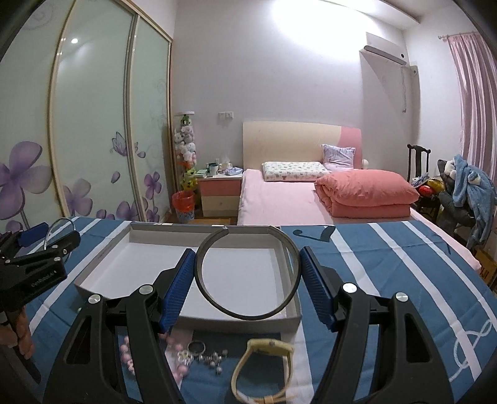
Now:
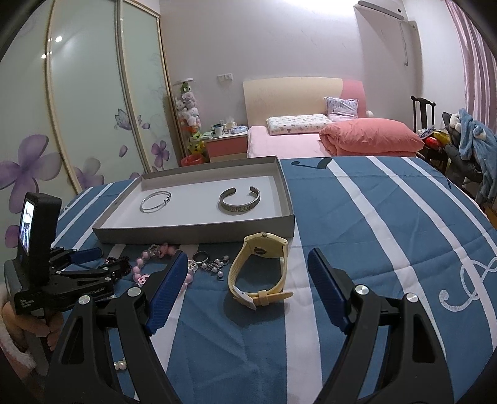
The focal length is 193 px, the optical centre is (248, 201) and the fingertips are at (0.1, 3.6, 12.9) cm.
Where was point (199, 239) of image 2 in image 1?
[194, 327]
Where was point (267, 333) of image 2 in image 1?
out of view
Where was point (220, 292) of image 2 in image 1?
[220, 388]
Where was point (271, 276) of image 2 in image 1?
[274, 375]
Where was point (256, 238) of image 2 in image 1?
[261, 344]
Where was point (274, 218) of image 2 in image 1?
[279, 319]
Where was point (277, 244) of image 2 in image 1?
[283, 350]
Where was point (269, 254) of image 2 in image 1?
[272, 354]
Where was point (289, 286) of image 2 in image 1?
[292, 385]
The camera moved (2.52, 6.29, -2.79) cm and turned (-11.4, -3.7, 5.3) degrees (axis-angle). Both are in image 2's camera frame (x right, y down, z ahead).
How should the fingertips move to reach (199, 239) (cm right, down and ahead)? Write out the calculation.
Match in image 1: (194, 327)
Lens distortion: too large to triangulate
Depth by eye ≈ 23.7 cm
Right of the camera ≈ -6.3 cm
Down from the camera ≈ 4.8 cm
From the fingertips = (right, down, depth) − fingertips = (-6.3, 4.8, 23.7) − (0.1, 3.6, 12.9) = (-6.4, 1.2, 10.8) cm
Between the fingers? no
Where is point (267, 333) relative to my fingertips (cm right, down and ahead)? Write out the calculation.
Match in image 1: out of view, so can't triangulate
Depth by eye ≈ 13.7 cm
Right of the camera ≈ 1.6 cm
Down from the camera ≈ 11.4 cm
From the fingertips = (right, down, depth) − fingertips = (1.6, 11.4, 13.7) − (0.1, 3.6, 12.9) = (1.5, 7.8, 0.8) cm
Between the fingers? no
